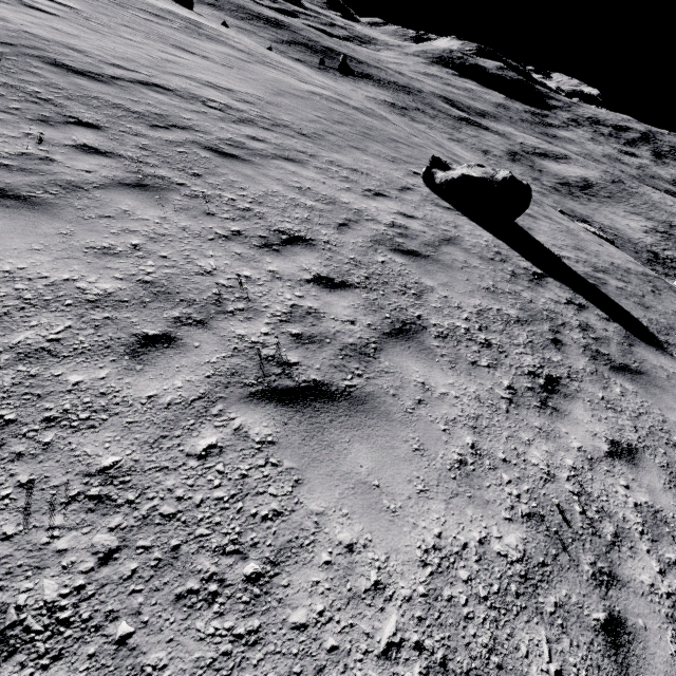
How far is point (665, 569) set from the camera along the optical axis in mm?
2967

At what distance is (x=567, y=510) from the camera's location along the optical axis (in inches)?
121

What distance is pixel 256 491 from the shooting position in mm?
2275

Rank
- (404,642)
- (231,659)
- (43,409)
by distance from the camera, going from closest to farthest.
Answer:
1. (231,659)
2. (404,642)
3. (43,409)

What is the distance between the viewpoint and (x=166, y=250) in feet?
12.6

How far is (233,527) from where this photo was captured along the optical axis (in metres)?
2.08

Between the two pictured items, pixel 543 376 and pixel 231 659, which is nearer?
pixel 231 659

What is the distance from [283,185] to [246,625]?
21.4 ft

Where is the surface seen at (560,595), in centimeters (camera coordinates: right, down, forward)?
(162, 188, 247)

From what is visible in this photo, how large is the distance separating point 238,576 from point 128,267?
2996 millimetres

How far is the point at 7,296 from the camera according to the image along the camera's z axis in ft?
8.95

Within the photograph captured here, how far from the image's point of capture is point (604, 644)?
2320mm

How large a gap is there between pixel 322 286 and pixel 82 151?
161 inches

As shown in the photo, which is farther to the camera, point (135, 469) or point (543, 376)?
point (543, 376)

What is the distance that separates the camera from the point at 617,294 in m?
8.84

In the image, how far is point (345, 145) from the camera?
11.0 m

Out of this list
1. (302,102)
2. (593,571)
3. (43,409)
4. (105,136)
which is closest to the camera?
(43,409)

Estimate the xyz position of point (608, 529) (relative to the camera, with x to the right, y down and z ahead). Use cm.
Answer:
(246, 174, 307)

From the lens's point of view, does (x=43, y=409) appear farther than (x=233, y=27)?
No

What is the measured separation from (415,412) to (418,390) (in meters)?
0.32

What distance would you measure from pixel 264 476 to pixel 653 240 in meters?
86.3

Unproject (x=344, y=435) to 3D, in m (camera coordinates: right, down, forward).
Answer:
(0.06, 0.82, 2.84)

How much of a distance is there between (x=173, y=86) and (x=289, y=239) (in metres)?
7.56
